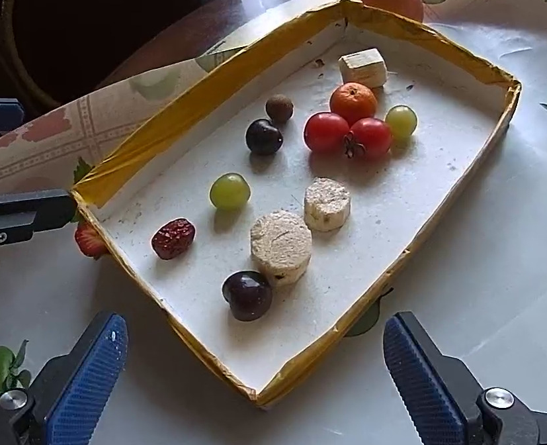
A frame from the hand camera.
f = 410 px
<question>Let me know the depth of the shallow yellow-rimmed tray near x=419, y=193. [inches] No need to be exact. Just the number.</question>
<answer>10</answer>
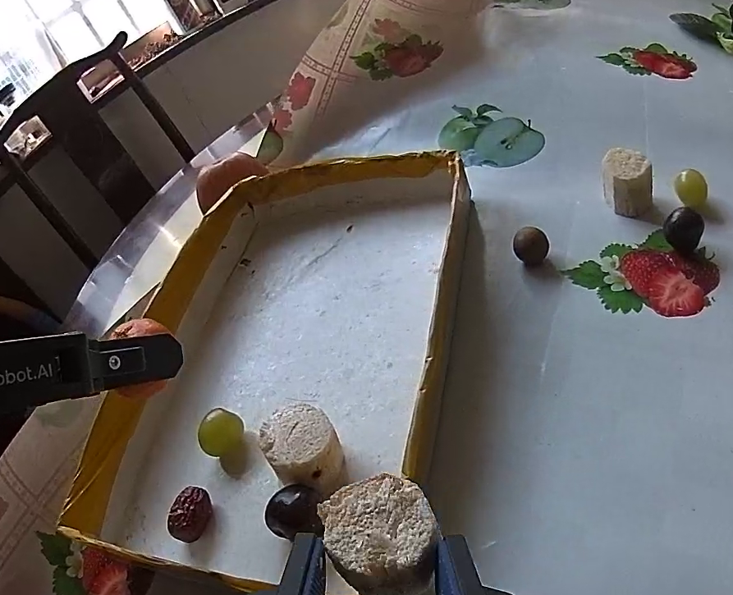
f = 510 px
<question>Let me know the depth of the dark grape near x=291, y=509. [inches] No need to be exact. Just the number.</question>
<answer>8</answer>
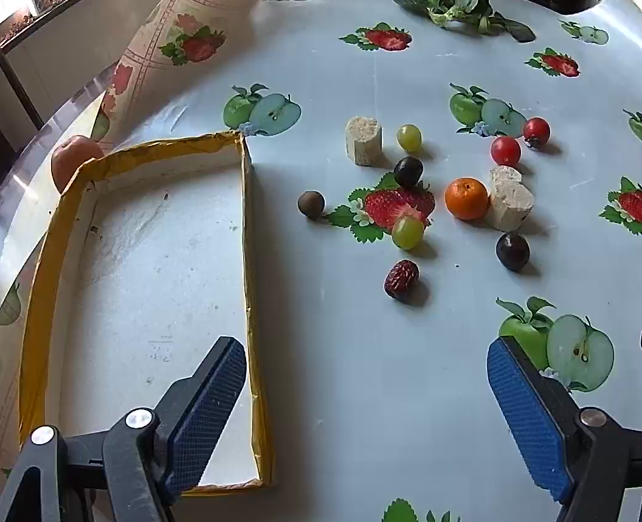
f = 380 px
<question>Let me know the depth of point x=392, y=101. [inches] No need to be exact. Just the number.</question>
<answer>15</answer>
